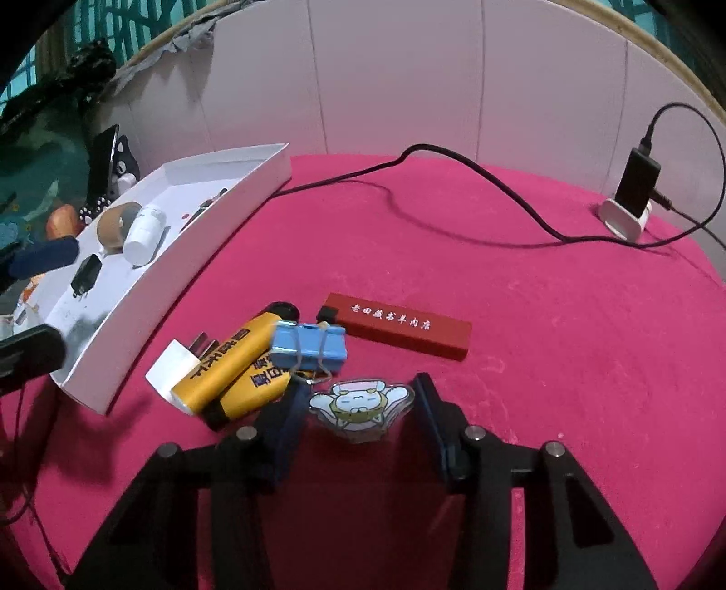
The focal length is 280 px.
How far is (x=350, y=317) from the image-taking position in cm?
14.2

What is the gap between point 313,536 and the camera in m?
0.086

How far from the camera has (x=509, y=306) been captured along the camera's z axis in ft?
0.499

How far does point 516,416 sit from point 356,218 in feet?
0.604

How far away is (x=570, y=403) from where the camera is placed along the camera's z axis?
108mm

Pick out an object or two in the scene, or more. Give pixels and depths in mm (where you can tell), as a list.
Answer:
- cartoon charm (361, 404): 109 mm
- black plug (86, 275)
- blue binder clip (309, 347): 122 mm
- red bar (399, 327): 135 mm

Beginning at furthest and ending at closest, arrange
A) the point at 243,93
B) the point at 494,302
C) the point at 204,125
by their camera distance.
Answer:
the point at 204,125, the point at 243,93, the point at 494,302

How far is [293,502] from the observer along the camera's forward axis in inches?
3.79

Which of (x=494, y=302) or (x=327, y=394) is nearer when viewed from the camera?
(x=327, y=394)

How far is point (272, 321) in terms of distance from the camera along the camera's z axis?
0.137 metres

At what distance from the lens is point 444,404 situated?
0.313 ft

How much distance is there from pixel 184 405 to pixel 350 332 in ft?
0.304

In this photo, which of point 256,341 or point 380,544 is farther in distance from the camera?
point 256,341

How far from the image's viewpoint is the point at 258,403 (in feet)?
0.394

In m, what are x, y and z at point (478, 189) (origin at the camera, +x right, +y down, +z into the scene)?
(0.118, -0.118, 0.246)

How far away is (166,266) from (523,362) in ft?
0.741

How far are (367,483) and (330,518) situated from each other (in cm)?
2.3

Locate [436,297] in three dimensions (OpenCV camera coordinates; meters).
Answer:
(0.045, -0.006, 0.162)
